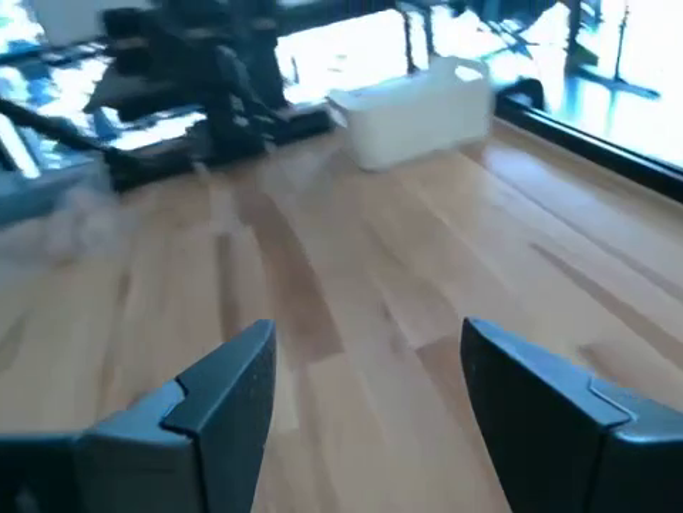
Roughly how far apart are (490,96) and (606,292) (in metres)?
0.322

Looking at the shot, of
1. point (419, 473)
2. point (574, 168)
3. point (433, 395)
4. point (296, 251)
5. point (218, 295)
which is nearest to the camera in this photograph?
point (419, 473)

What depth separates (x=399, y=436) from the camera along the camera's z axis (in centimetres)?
27.2

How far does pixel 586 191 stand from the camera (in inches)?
17.83

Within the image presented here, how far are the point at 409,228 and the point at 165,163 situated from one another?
41.1cm

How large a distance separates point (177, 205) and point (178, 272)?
0.164 metres

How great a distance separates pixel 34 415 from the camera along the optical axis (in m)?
0.333

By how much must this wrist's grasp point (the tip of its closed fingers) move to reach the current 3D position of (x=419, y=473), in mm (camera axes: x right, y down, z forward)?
(34, 100, 142)

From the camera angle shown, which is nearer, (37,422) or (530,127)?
(37,422)

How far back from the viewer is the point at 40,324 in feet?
1.408

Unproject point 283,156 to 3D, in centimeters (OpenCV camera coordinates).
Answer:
(-8.5, -14.8, 67.8)

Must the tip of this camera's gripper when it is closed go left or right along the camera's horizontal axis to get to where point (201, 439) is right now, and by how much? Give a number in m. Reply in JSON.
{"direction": "left", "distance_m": 0.026}

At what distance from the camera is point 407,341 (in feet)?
1.093

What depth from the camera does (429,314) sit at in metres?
0.353

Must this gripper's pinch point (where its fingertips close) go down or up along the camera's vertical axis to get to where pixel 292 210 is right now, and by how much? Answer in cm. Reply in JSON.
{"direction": "up", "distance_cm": 7.2}

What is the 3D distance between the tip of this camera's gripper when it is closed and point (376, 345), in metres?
0.232

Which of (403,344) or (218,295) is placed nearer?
(403,344)

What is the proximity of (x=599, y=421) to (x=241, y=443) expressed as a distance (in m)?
0.054

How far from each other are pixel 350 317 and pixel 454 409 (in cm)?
11.4

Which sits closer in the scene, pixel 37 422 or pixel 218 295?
pixel 37 422

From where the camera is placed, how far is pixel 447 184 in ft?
1.688

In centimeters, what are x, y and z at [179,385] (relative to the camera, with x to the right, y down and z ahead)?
(-2.5, 2.0, 7.2)

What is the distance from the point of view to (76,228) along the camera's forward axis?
0.528 m

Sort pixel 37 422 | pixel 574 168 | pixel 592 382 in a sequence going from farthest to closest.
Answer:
pixel 574 168 → pixel 37 422 → pixel 592 382

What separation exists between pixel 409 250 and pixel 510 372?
0.345 m

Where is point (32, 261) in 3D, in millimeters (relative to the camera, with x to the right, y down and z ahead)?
(-350, 6, 510)

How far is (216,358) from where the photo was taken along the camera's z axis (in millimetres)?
83
